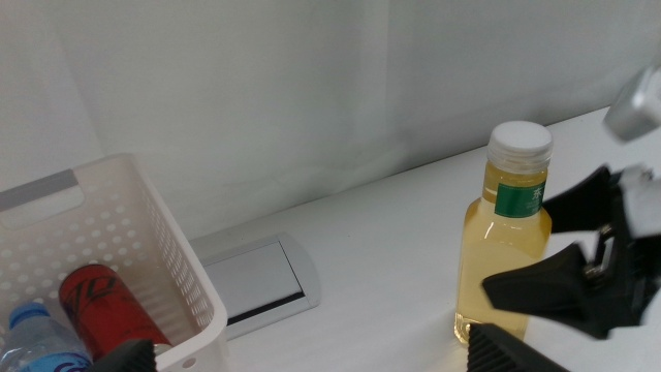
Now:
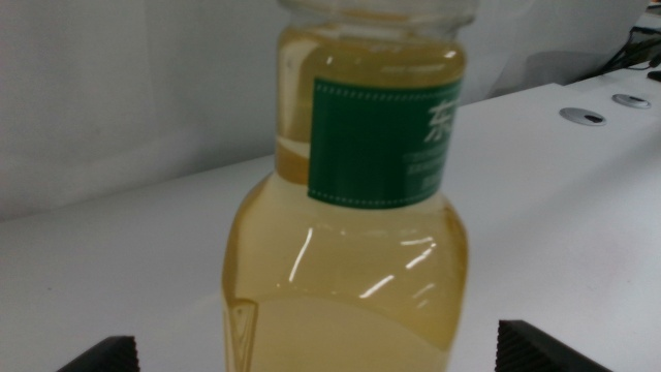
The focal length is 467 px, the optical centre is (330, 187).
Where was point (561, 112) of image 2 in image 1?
out of view
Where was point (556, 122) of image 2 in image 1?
out of view
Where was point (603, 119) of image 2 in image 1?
out of view
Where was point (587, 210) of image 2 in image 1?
out of view
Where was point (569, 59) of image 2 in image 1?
out of view
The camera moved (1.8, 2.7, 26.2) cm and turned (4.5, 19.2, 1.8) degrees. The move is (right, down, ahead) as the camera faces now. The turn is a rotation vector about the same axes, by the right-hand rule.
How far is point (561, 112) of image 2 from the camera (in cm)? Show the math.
Same point in image 1: out of view, so can't triangulate
Depth by eye ≈ 51.5 cm
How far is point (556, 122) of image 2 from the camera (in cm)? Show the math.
Same point in image 1: out of view, so can't triangulate
Depth by eye ≈ 48.8 cm
